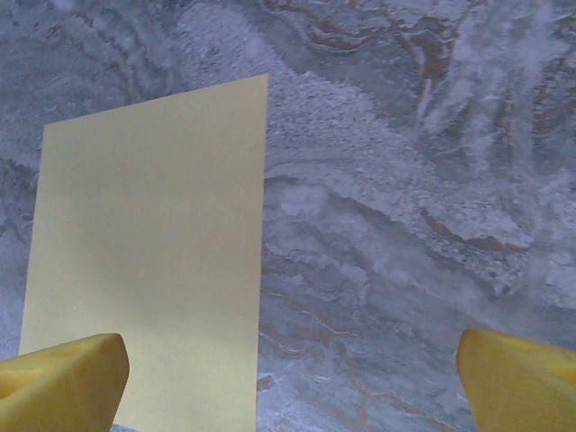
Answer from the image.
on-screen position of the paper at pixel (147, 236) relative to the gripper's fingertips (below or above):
above
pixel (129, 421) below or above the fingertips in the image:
below
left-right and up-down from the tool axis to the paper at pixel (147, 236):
8.6 centimeters to the left, 2.9 centimeters down
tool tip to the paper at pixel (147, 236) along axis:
11.6 centimeters
